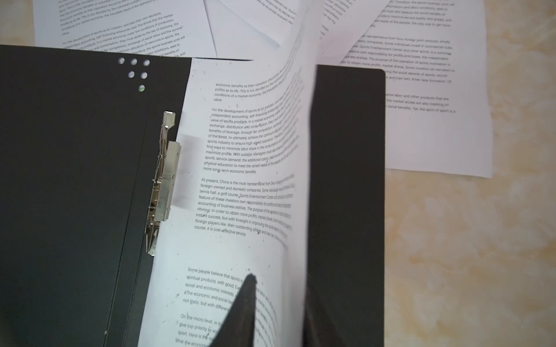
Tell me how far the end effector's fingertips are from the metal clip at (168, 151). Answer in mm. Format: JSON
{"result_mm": 164}
